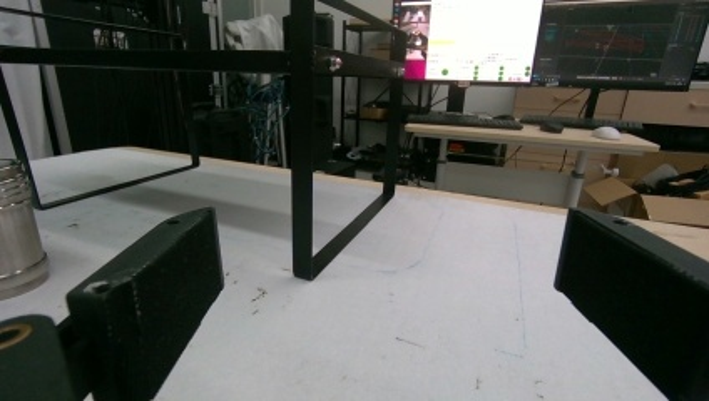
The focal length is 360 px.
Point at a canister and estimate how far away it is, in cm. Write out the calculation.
Pixel: (17, 226)
Edge pixels: (24, 169), (24, 289)
Span in the image = 289 − 169 = 120 px
Physical span ≈ 7.6 cm
Depth = focal length × physical span / span in the image = 360 × 7.6 / 120 = 22.8 cm
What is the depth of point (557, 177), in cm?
155.8
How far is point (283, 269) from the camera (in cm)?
26.2
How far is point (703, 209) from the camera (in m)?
1.615
